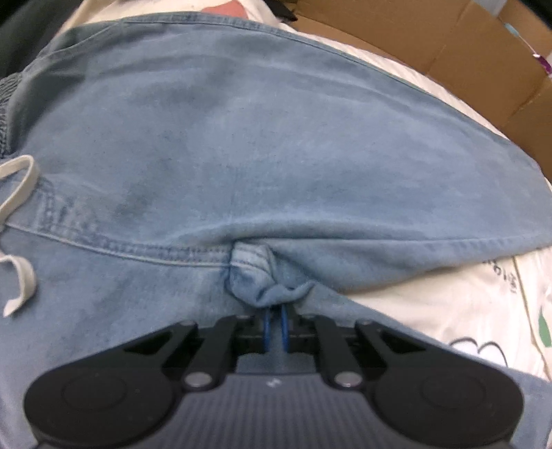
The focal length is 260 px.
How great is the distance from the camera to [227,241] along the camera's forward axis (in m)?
0.15

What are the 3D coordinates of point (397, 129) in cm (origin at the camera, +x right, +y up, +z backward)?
(11.3, 10.7, -21.0)

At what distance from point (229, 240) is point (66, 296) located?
116mm

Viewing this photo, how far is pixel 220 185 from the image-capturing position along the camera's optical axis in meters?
0.16

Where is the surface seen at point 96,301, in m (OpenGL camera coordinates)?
(-0.111, -0.037, -0.120)

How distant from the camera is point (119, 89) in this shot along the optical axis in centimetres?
15.7

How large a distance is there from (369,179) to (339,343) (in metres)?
0.14

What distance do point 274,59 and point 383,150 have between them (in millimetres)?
136

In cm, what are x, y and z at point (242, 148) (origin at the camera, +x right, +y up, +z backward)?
(-2.7, 6.5, -17.0)

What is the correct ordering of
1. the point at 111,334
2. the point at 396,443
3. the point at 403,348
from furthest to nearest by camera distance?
the point at 111,334 > the point at 403,348 > the point at 396,443

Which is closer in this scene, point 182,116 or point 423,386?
point 423,386

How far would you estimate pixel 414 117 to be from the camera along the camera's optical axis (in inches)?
8.83

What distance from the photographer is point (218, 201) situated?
0.510ft

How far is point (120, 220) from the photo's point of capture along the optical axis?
140 millimetres

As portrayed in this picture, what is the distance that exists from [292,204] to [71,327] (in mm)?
164

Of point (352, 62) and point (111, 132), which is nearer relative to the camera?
point (111, 132)

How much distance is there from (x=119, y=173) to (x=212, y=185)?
6.9 centimetres

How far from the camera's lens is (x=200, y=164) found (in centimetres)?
16.1

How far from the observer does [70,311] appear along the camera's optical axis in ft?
0.37

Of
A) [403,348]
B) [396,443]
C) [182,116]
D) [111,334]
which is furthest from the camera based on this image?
[182,116]

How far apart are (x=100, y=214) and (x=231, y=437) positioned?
6.16 inches

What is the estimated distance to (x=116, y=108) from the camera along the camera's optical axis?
0.15 metres

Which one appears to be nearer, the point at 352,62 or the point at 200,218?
the point at 200,218
